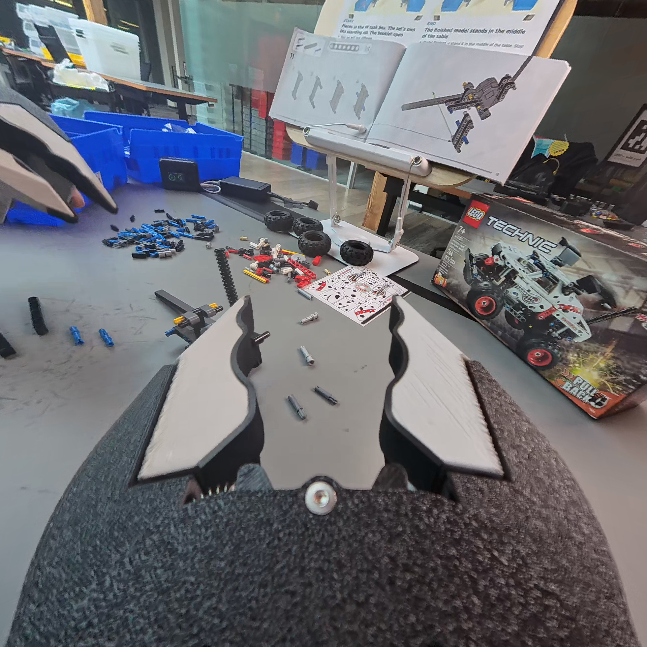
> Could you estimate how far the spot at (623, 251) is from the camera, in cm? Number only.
23.8
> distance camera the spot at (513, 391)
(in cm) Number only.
28.3
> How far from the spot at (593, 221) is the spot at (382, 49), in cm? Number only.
171.6
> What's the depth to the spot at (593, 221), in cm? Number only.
142.9
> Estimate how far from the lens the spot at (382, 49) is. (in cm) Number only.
37.2
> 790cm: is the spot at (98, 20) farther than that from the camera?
No.
